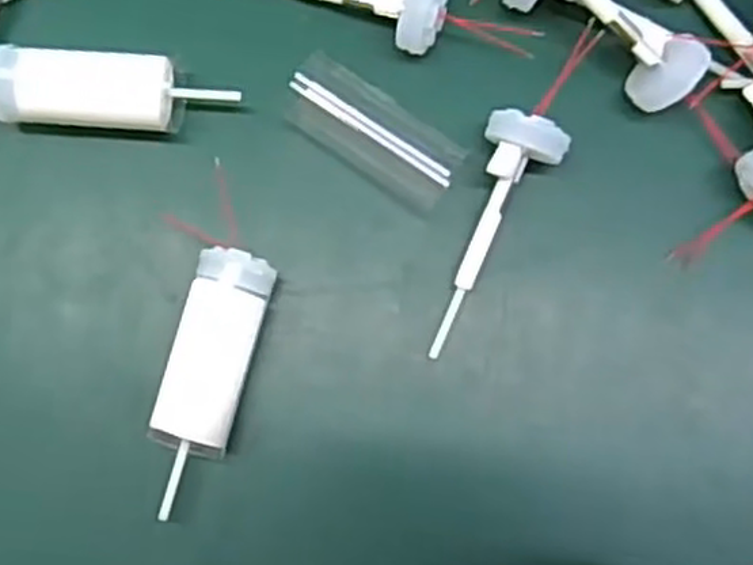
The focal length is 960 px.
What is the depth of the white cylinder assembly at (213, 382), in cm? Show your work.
Edge pixels: (241, 249), (160, 521)
Actual size ≈ 7.4 cm
Size in pixels = √((241 - 160)² + (521 - 249)²) = 284 px
Depth = focal length · actual size / size in pixels = 960 · 7.4 / 284 = 25.0 cm
